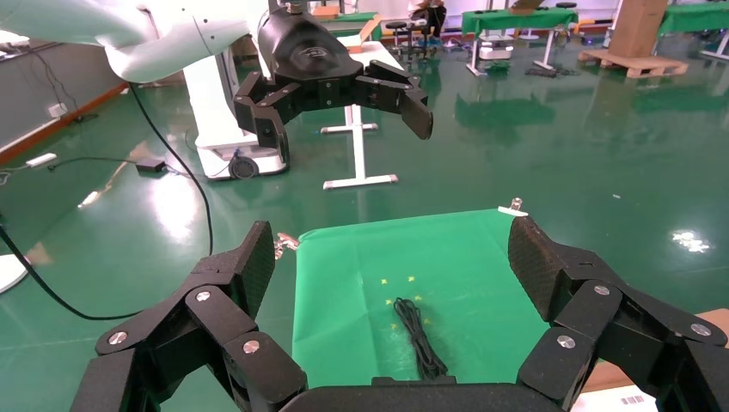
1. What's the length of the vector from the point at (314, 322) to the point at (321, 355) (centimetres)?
My estimate is 7.8 cm.
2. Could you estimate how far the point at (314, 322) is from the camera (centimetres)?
About 73.2 cm from the camera.
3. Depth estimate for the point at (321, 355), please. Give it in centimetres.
It's roughly 67.0 cm from the lens.
